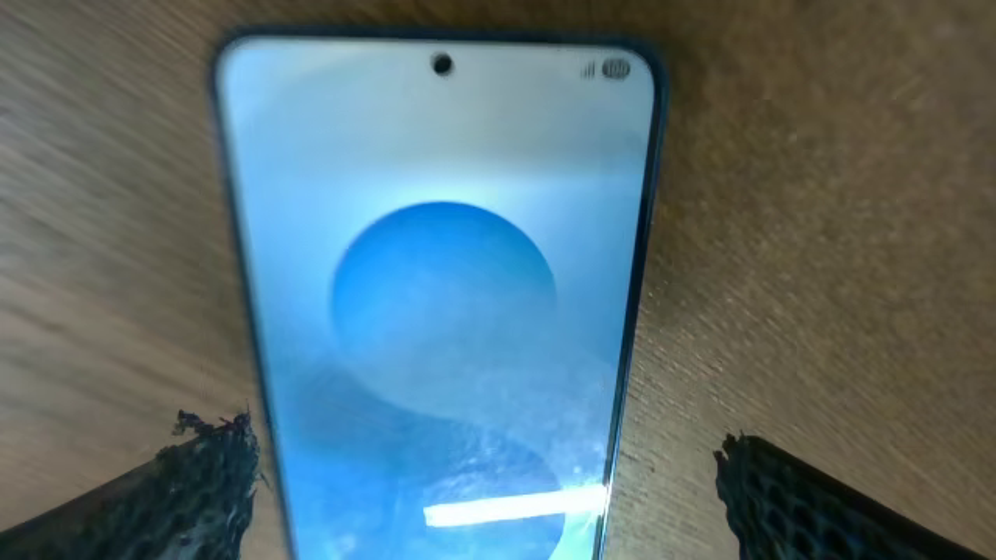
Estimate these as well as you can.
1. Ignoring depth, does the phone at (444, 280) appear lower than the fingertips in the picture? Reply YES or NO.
NO
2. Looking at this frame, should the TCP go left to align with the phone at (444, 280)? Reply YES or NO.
YES
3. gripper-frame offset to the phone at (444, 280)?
left 1.0 cm, up 2.6 cm, forward 2.4 cm
